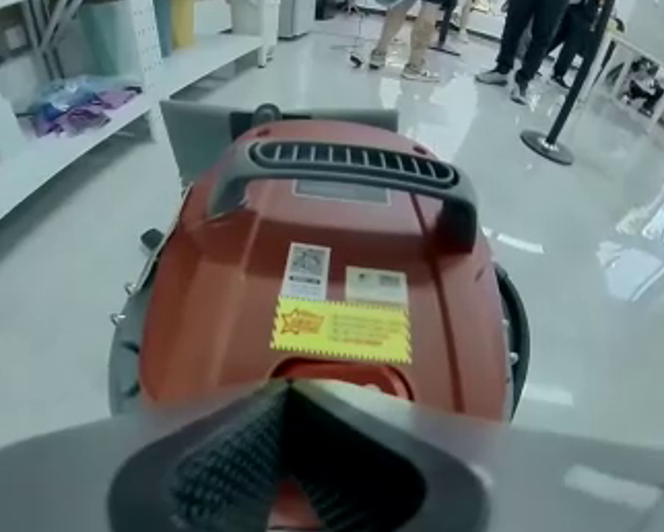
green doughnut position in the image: No green doughnut visible
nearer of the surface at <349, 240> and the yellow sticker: The yellow sticker
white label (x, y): <310, 269>
